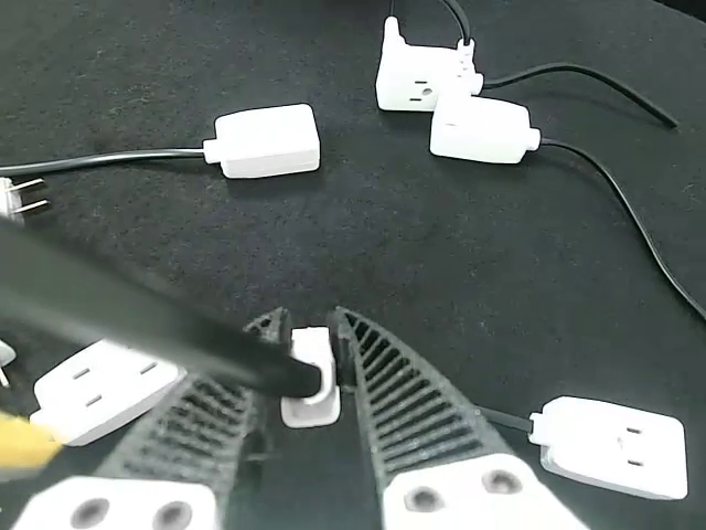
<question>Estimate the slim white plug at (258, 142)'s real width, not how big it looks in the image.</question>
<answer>About 3.1 centimetres.</answer>
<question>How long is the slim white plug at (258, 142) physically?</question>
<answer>My estimate is 5.6 centimetres.</answer>
